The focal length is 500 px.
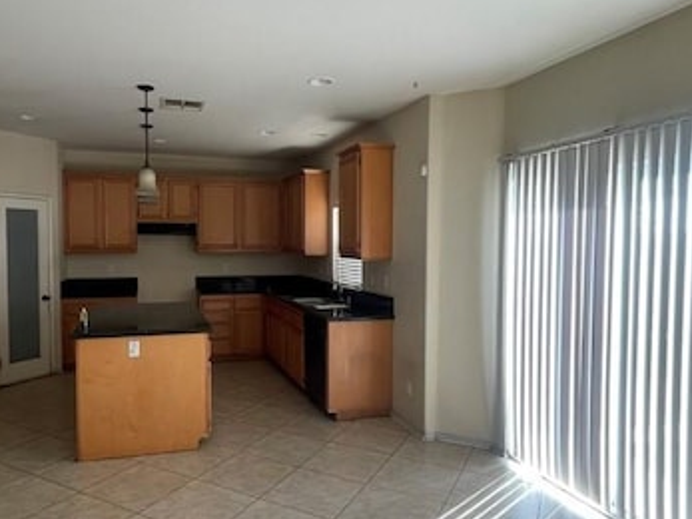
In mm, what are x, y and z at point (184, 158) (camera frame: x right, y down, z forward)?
(-2302, -1407, 6759)

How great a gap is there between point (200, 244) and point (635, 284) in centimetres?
525

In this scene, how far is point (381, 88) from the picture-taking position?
12.6 feet

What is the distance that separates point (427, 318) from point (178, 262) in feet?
13.6

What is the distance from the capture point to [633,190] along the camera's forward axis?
2755 millimetres

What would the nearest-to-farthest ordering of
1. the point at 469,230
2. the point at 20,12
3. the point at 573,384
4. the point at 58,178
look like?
1. the point at 20,12
2. the point at 573,384
3. the point at 469,230
4. the point at 58,178

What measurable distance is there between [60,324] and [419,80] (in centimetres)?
498

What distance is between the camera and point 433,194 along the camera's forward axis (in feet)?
13.2

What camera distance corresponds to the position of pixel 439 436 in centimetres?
410

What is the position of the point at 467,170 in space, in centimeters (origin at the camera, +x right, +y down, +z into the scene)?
(91, -68, 396)

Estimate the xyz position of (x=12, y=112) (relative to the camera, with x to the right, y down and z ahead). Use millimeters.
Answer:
(-3083, -1348, 4279)

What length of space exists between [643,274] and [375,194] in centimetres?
237

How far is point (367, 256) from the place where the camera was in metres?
4.61

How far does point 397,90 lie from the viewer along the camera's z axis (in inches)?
154

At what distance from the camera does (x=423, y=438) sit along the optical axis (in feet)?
13.4

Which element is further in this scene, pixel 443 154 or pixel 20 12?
pixel 443 154

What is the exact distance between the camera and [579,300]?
314 centimetres

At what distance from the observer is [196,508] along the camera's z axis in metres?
2.89

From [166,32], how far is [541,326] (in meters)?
2.94

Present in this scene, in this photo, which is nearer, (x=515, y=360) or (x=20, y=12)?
(x=20, y=12)

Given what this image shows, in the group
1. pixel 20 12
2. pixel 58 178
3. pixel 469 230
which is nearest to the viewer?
pixel 20 12

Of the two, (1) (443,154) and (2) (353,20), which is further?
(1) (443,154)

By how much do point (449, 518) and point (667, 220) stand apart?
197 cm
